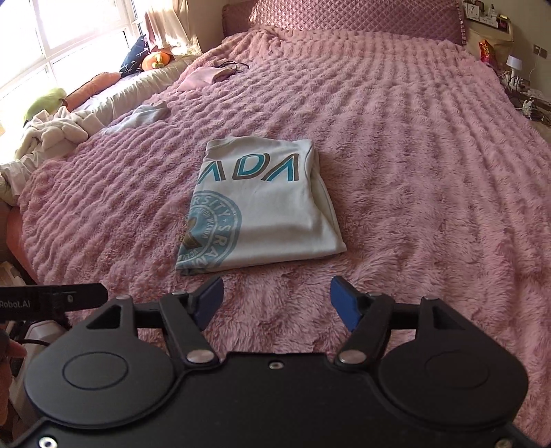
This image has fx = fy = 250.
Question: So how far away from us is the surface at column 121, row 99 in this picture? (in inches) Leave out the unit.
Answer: 46.1

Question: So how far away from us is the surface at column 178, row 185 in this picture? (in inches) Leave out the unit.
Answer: 21.6

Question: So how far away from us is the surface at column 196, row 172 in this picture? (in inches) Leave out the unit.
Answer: 22.6

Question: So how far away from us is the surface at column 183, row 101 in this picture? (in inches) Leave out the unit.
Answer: 41.7

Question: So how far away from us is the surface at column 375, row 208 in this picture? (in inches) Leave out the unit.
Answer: 16.1

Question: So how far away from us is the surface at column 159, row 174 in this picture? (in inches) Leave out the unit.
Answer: 23.5

